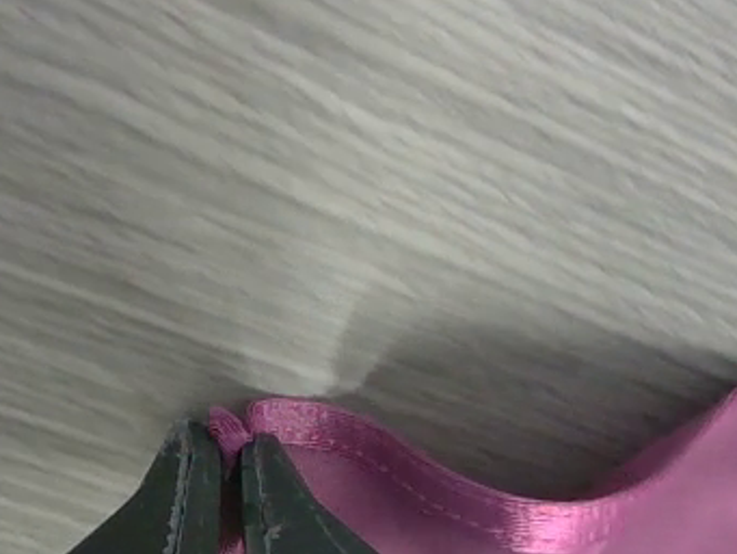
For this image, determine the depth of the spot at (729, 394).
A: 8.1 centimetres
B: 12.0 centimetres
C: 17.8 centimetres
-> C
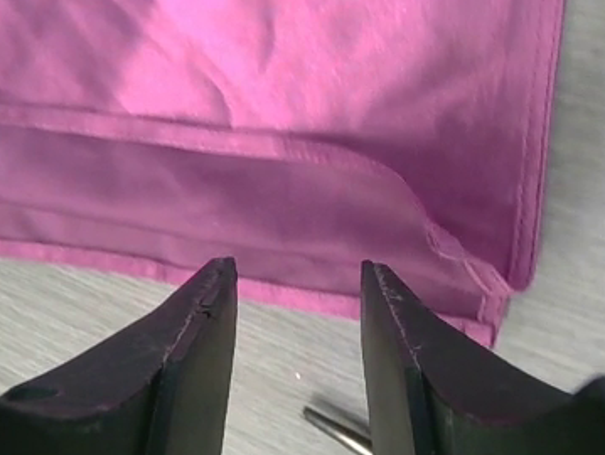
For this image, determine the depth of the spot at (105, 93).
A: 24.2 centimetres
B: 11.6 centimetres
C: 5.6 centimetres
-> A
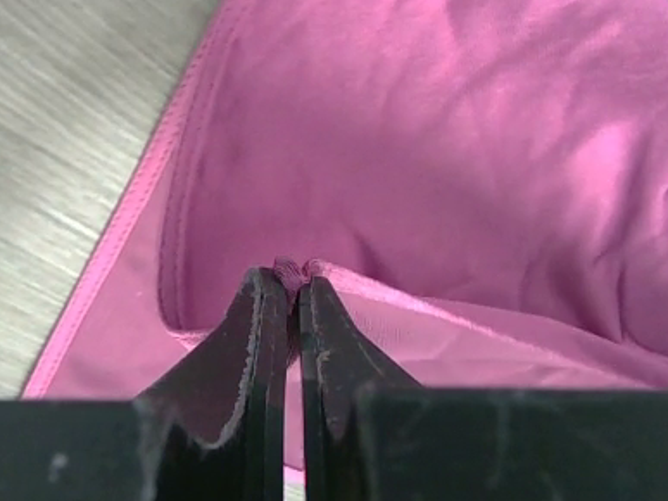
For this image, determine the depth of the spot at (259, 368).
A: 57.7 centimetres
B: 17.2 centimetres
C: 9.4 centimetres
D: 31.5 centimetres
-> C
